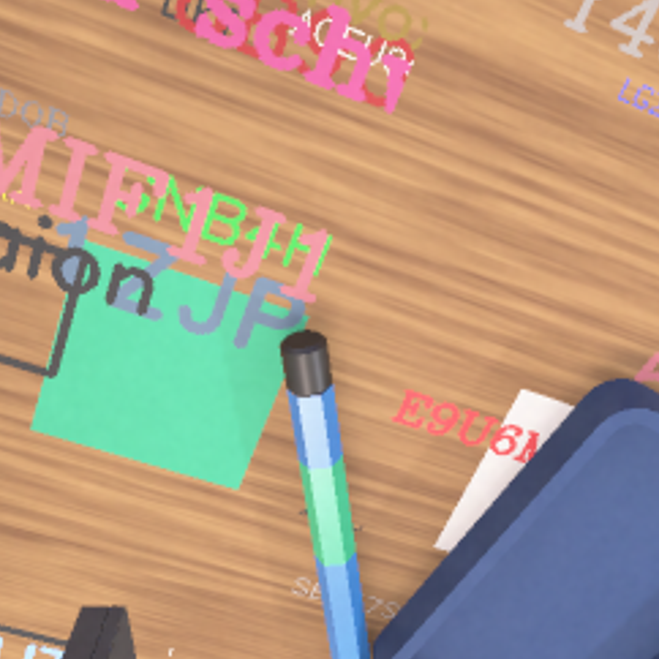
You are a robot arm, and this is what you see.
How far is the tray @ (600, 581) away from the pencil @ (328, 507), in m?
A straight line from the tray @ (600, 581) to the pencil @ (328, 507) would be 0.076 m long.

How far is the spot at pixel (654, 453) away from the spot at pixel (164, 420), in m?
A straight line from the spot at pixel (654, 453) to the spot at pixel (164, 420) would be 0.115 m long.

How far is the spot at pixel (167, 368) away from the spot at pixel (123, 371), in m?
A straight line from the spot at pixel (167, 368) to the spot at pixel (123, 371) would be 0.010 m long.

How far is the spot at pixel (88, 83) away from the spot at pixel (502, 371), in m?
A straight line from the spot at pixel (88, 83) to the spot at pixel (502, 371) would be 0.105 m long.

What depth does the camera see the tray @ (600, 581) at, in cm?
The distance between the lens and the tray @ (600, 581) is 23.0 cm.

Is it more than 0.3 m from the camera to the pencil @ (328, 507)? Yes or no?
No

